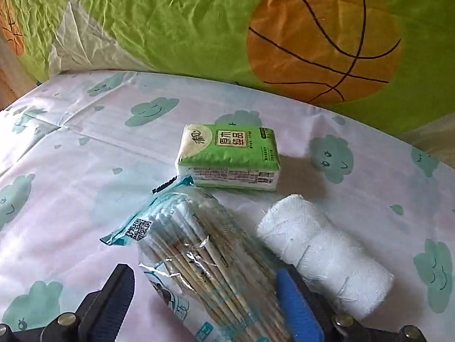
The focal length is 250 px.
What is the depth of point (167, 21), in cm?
22.7
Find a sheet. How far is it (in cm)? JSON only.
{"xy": [56, 186], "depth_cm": 18.6}
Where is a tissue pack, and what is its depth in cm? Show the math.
Location: (227, 157)
Endpoints: (178, 152), (280, 160)
Apparent size = √((280 − 178)² + (160 − 152)²) = 102 px
True size ≈ 6.7 cm
Distance = focal length × true size / apparent size = 250 × 6.7 / 102 = 16.4 cm
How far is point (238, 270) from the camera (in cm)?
11.0
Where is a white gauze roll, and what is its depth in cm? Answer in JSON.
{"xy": [320, 256], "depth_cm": 11.4}
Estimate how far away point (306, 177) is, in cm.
18.7
